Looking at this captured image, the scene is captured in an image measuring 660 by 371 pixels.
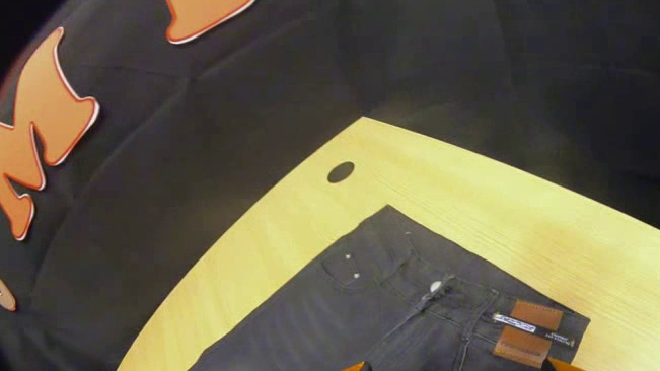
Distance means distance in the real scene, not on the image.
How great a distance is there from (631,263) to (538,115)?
66.1 cm

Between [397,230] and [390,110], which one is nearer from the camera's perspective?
[397,230]

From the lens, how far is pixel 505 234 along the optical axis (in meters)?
0.32

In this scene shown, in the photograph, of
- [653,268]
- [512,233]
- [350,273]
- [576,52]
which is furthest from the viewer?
[576,52]

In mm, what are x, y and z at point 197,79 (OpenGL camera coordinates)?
(-263, 222, -542)

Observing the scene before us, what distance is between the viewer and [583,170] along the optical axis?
730 mm

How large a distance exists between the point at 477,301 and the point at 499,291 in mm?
25

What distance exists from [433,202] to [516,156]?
0.60 meters

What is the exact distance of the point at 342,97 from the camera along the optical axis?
27.27 inches

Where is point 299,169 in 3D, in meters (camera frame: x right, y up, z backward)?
(-0.070, 0.040, -0.735)

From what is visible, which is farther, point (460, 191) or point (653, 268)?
point (460, 191)

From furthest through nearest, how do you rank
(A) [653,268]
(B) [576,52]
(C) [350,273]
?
(B) [576,52]
(C) [350,273]
(A) [653,268]

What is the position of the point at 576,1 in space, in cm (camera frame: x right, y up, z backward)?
(46.8, 50.8, -46.4)

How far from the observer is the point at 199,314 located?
54.3 centimetres

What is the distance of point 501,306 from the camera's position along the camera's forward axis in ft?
0.81

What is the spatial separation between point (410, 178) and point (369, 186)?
0.07 metres

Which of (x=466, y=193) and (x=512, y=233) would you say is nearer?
(x=512, y=233)

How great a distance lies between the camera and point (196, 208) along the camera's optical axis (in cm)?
66.9

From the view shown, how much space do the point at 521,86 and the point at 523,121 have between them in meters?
0.12

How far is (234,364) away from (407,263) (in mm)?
292

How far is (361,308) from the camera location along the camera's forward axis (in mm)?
332

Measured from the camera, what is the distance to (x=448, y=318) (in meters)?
0.27

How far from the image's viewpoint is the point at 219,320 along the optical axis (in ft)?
1.59
